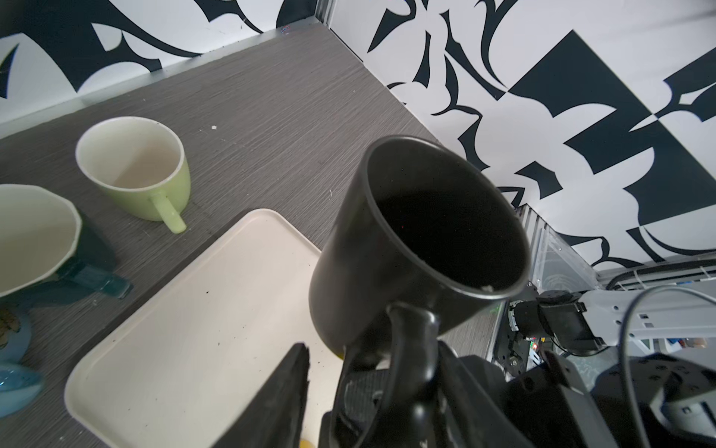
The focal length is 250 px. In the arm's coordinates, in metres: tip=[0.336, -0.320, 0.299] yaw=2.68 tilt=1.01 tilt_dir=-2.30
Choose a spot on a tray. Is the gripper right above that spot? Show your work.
Tray: at (165, 383)
Spot straight below the gripper: (365, 359)
Offset right in the image ≈ -0.117 m
Offset up in the image ≈ -0.020 m
Image right, in the arm's axes = (cos(yaw), sin(yaw)) = (cos(2.68), sin(2.68)) = (-0.895, 0.445)
Image up, in the arm's axes = (-sin(yaw), cos(yaw)) = (-0.445, -0.895)
Move = offset right × image right + offset up × image up = -0.117 × (-0.895, 0.445) + (-0.020) × (-0.445, -0.895) = (0.114, -0.034) m
Target = tip + move = (0.336, -0.320) + (0.114, -0.034) = (0.450, -0.354) m
Length of the move = √(0.114² + (-0.034)²) = 0.119 m
Lined up (within 0.02 m)? 0.119 ≥ 0.02, so no
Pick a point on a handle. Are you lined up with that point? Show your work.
Handle: at (172, 220)
Spot straight below the gripper: (365, 359)
Offset right in the image ≈ -0.134 m
Offset up in the image ≈ 0.119 m
Image right, in the arm's axes = (cos(yaw), sin(yaw)) = (cos(2.68), sin(2.68)) = (-0.895, 0.445)
Image up, in the arm's axes = (-sin(yaw), cos(yaw)) = (-0.445, -0.895)
Move = offset right × image right + offset up × image up = -0.134 × (-0.895, 0.445) + 0.119 × (-0.445, -0.895) = (0.067, -0.166) m
Target = tip + move = (0.336, -0.320) + (0.067, -0.166) = (0.403, -0.486) m
Length of the move = √(0.067² + (-0.166)²) = 0.179 m
Lined up (within 0.02 m)? 0.179 ≥ 0.02, so no
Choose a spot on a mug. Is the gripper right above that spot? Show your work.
Mug: at (130, 157)
Spot straight below the gripper: (365, 359)
Offset right in the image ≈ -0.201 m
Offset up in the image ≈ 0.191 m
Image right, in the arm's axes = (cos(yaw), sin(yaw)) = (cos(2.68), sin(2.68)) = (-0.895, 0.445)
Image up, in the arm's axes = (-sin(yaw), cos(yaw)) = (-0.445, -0.895)
Move = offset right × image right + offset up × image up = -0.201 × (-0.895, 0.445) + 0.191 × (-0.445, -0.895) = (0.095, -0.260) m
Target = tip + move = (0.336, -0.320) + (0.095, -0.260) = (0.431, -0.580) m
Length of the move = √(0.095² + (-0.260)²) = 0.277 m
Lined up (within 0.02 m)? 0.277 ≥ 0.02, so no
